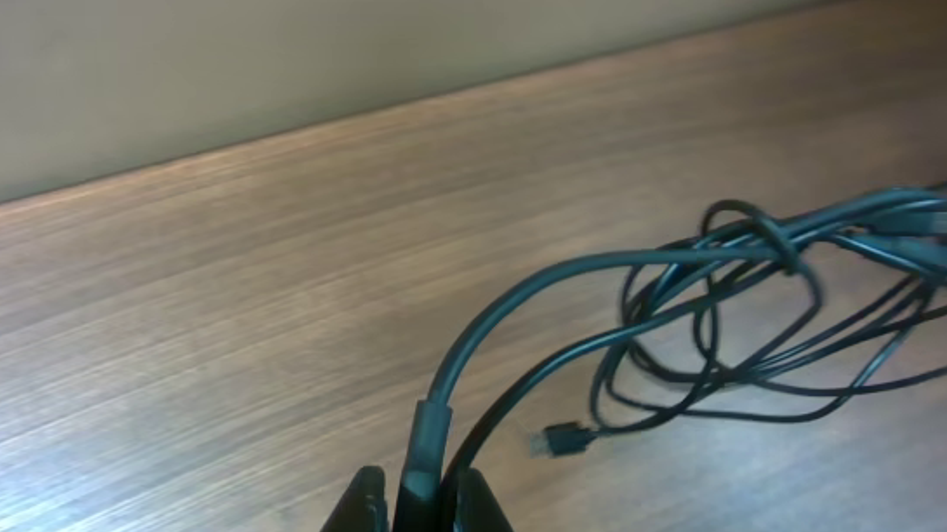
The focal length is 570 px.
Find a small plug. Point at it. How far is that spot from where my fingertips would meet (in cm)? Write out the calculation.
Where the fingertips would meet: at (413, 500), depth ≈ 9.5 cm
Small plug: at (563, 438), depth ≈ 39.5 cm
Forward = object depth − fingertip depth = 39.5 − 9.5 = 30.0 cm
Right of the fingertips ≈ 10.2 cm
Down from the fingertips ≈ 6.3 cm
Straight-line distance = √(forward² + right² + down²) = √(30.0² + 10.2² + 6.3²) = 32.3 cm
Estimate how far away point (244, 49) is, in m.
0.39
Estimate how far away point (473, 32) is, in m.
0.46
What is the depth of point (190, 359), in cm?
39.1
